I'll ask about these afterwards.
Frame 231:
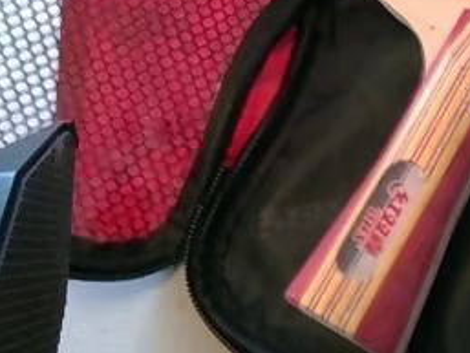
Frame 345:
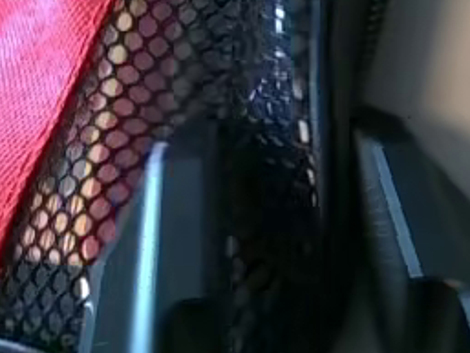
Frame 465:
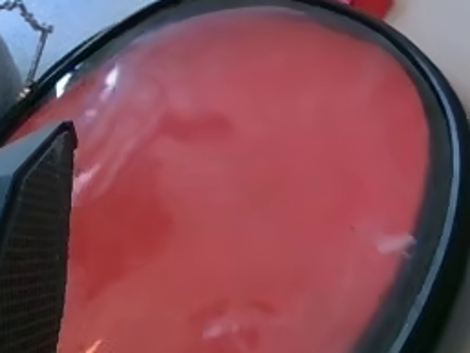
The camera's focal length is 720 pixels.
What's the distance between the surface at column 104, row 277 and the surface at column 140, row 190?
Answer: Around 28 millimetres.
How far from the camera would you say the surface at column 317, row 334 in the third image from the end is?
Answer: Around 221 millimetres.
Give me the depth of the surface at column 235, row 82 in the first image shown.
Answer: Around 267 millimetres.
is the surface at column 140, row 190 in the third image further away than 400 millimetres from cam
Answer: No.
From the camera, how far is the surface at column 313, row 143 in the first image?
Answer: Around 252 millimetres.
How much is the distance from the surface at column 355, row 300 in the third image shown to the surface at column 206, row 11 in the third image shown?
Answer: Around 125 millimetres.
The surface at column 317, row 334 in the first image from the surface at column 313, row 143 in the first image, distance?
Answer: Around 66 millimetres.
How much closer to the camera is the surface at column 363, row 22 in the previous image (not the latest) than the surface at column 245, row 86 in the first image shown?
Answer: 151 millimetres.
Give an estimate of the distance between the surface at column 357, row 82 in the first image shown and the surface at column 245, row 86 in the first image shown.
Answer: Around 42 millimetres.
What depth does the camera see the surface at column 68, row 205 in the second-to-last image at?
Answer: Around 125 millimetres.
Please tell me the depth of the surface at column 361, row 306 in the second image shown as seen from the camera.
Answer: Around 116 millimetres.
